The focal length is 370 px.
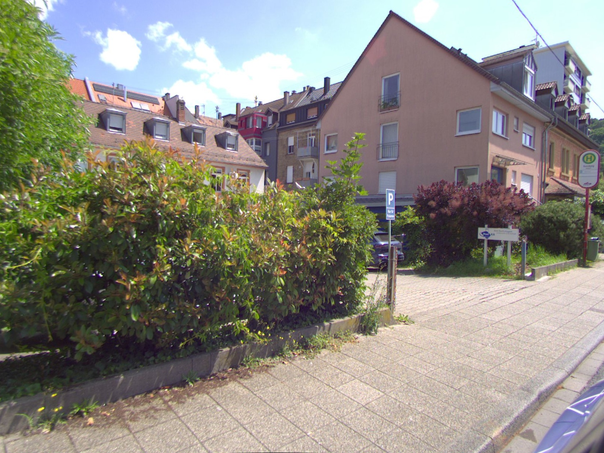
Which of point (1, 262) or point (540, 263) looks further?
point (540, 263)

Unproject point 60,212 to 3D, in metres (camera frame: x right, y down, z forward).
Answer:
(-1.71, -0.09, 2.55)

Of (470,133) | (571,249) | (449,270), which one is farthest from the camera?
(470,133)

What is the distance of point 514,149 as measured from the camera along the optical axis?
20.4 metres

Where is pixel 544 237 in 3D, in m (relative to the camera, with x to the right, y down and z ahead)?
(8.48, 0.37, 13.76)

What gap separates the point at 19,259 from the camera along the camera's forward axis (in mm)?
2213

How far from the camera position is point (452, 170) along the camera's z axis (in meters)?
19.5

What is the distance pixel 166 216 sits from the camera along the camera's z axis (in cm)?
256

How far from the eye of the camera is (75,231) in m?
2.27

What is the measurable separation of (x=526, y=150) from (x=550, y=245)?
10.1 metres

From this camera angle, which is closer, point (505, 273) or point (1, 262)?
point (1, 262)

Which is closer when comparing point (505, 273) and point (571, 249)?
point (505, 273)

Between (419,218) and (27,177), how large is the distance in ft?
45.3

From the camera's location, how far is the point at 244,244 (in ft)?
10.2

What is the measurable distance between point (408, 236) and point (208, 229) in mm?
13689

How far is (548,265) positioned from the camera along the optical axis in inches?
395

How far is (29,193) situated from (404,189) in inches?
805

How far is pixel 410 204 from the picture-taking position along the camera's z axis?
19.2 meters

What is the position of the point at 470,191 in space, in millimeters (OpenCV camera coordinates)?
(4919, -983, 11354)

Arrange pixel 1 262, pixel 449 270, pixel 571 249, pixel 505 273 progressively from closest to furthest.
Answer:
pixel 1 262, pixel 505 273, pixel 449 270, pixel 571 249

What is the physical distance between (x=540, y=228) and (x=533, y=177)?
423 inches

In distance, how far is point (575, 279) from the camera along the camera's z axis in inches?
375

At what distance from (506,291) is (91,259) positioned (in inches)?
300
